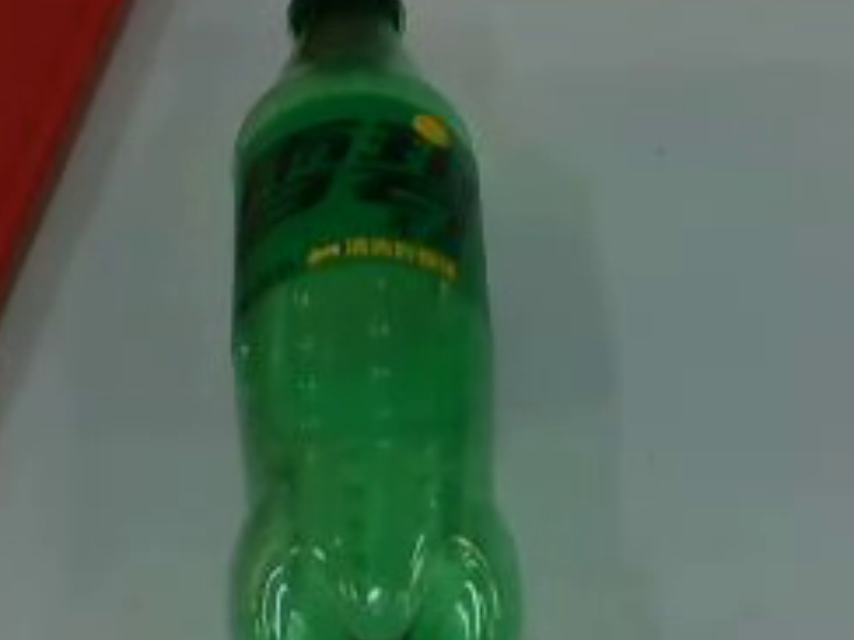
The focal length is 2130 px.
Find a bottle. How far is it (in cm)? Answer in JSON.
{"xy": [376, 592], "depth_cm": 43.7}
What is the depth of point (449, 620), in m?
0.44
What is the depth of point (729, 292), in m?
0.55
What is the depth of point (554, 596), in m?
0.49
